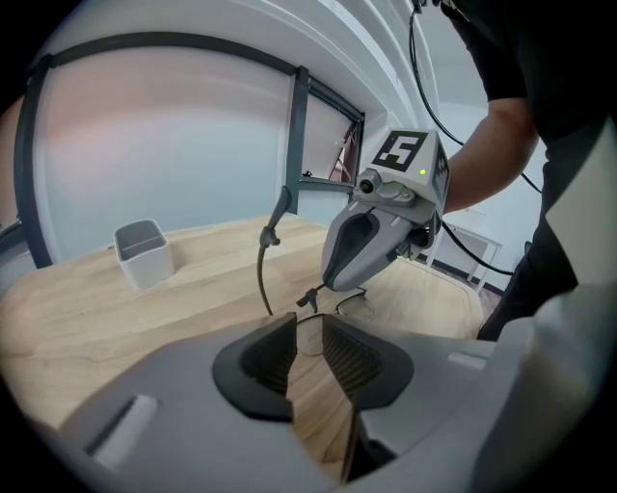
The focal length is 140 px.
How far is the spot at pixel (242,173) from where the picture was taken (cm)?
82.6 cm
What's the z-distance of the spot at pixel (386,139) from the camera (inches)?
5.5 in
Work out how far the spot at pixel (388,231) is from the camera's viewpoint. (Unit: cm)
13.4 cm
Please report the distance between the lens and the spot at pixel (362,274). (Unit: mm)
137 mm
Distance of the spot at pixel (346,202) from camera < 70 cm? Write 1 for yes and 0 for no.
0
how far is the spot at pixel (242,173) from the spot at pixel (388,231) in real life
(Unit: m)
0.956 m
